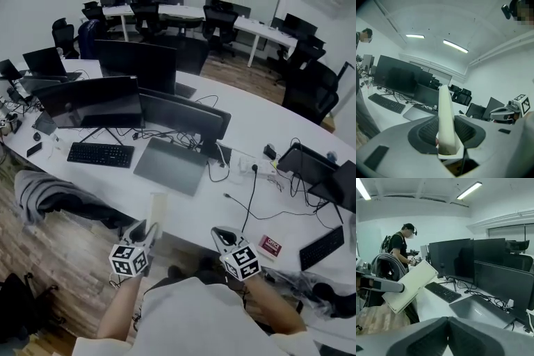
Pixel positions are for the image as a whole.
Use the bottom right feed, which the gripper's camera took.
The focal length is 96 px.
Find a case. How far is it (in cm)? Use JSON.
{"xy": [409, 286], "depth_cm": 25.0}
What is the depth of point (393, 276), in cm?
55.8
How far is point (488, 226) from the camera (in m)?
4.20
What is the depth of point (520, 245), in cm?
121.1
